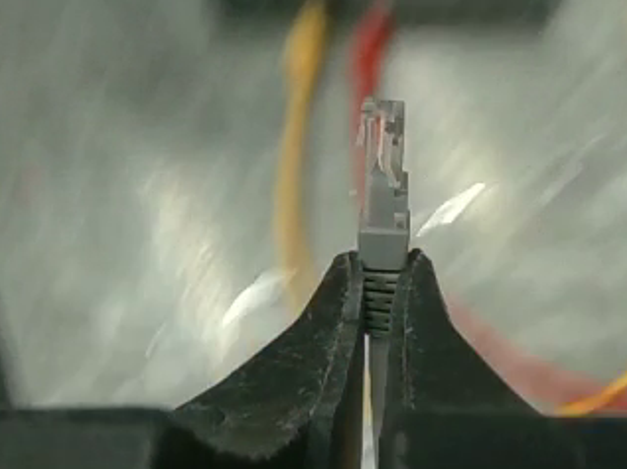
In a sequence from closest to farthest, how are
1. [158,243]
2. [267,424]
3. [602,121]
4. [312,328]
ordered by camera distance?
[267,424], [312,328], [602,121], [158,243]

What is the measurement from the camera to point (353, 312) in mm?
112

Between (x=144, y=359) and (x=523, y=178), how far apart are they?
7.36 inches

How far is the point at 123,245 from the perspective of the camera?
370 millimetres

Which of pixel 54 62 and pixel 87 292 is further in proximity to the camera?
pixel 54 62

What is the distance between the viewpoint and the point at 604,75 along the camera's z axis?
345mm

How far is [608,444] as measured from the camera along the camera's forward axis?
33mm

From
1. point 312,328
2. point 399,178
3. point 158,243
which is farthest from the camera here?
point 158,243

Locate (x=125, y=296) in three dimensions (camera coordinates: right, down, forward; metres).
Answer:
(-0.083, 0.027, 0.365)

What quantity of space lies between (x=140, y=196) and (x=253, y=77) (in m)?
0.076

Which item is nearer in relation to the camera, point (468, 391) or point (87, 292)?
point (468, 391)

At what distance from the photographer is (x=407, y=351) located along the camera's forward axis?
0.315ft

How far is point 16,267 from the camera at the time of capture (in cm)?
37.7

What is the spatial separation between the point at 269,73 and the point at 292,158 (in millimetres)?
44

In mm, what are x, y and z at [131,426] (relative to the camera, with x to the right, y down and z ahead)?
(-8, 8, 36)

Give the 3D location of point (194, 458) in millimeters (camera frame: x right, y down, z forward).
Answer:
(-6, 11, 40)

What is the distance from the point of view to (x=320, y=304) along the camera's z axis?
11.6 cm

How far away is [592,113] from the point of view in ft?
1.126

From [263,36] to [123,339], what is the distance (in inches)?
6.10

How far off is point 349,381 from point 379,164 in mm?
59

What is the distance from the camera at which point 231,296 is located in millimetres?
357

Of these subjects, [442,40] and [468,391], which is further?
[442,40]

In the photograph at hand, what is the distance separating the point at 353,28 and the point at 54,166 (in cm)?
15.6
